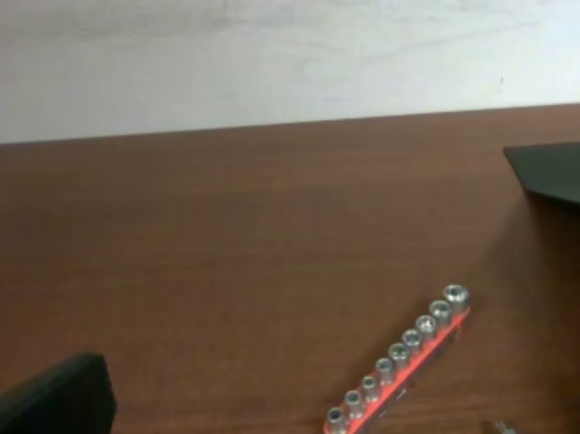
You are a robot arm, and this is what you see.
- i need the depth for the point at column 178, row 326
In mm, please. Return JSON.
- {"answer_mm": 378}
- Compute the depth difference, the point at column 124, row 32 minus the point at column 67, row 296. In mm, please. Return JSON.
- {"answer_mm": 178}
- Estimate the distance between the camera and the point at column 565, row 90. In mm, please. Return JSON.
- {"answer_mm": 569}
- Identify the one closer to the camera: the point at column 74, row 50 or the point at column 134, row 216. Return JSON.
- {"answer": "point at column 134, row 216"}
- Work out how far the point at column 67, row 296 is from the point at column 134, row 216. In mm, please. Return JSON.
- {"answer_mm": 106}
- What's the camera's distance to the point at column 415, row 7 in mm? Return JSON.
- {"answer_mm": 544}
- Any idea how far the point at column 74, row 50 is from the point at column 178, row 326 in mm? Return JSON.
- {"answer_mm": 387}
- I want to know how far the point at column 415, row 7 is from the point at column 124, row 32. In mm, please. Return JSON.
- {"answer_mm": 312}
